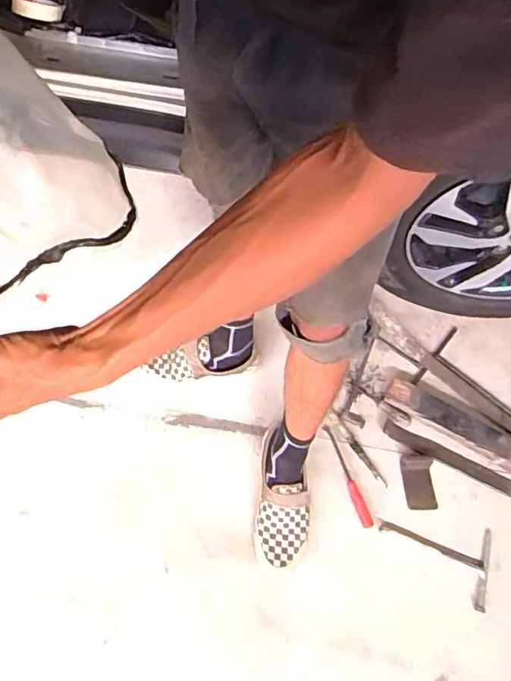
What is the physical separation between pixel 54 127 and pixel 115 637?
0.90 meters

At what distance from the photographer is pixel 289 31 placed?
0.49m

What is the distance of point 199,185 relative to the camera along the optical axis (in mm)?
793

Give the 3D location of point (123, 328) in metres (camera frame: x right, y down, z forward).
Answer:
(-0.094, -0.009, 0.371)

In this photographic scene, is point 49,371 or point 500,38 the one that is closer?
point 500,38

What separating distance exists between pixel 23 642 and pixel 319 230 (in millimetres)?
943

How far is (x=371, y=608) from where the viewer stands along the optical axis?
3.349ft

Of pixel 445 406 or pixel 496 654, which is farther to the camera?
pixel 445 406

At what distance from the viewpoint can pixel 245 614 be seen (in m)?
0.98

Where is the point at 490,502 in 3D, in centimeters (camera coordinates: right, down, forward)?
(45.6, 31.3, 112.3)

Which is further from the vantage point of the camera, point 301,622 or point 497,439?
point 497,439

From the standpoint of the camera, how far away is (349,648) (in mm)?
981

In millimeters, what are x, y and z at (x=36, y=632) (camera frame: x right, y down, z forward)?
(-385, 507, 931)

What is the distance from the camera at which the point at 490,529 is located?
1106mm

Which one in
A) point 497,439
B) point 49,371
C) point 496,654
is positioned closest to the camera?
point 49,371

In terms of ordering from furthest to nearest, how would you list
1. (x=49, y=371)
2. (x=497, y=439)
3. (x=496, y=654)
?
1. (x=497, y=439)
2. (x=496, y=654)
3. (x=49, y=371)

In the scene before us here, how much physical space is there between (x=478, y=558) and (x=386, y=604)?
0.21 m

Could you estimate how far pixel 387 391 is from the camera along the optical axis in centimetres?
119.0

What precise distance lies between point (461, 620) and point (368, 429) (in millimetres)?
367

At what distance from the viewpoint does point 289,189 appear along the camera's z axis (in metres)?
0.34

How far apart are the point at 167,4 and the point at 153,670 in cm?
116.7

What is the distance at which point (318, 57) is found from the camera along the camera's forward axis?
48.1 cm

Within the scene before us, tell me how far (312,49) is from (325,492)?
833mm
